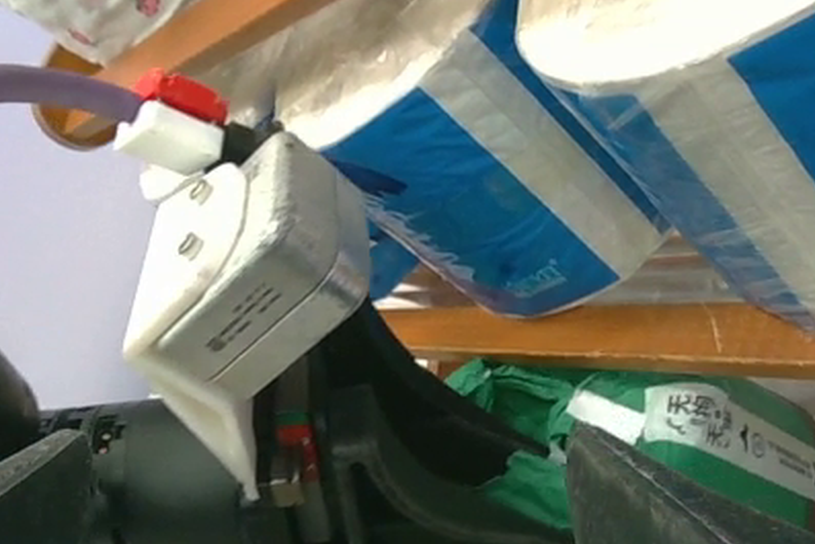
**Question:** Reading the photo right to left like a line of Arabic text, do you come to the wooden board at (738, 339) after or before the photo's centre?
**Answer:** Before.

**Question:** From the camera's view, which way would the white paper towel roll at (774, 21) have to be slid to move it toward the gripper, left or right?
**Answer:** Left.

